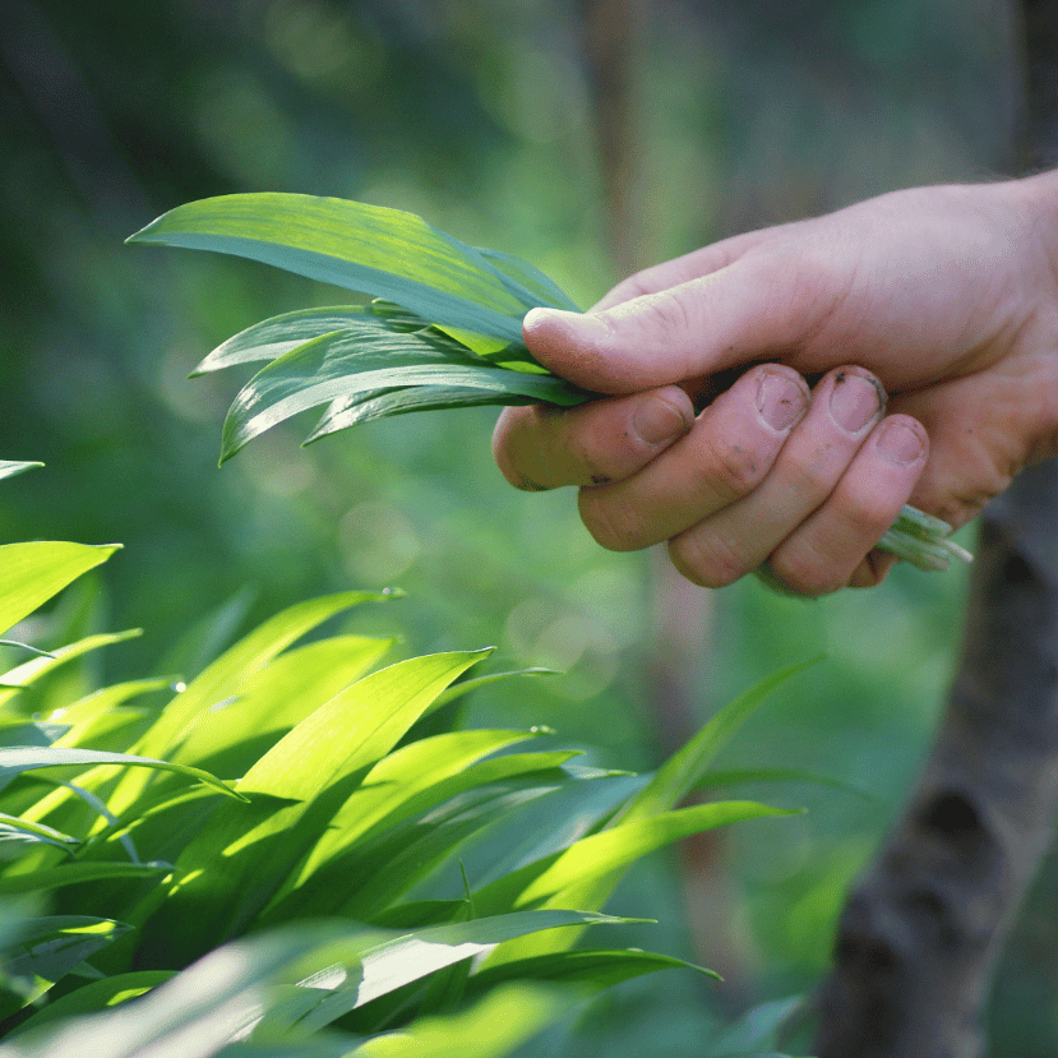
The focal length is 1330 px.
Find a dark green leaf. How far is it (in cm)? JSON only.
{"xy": [374, 374], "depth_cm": 29.5}
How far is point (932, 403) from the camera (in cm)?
47.1
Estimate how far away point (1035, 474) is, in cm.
45.3
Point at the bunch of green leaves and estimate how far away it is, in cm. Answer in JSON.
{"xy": [403, 328], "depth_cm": 32.5}
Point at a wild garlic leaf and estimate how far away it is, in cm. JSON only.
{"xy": [351, 254], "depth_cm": 30.7}
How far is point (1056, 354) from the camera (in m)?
0.457
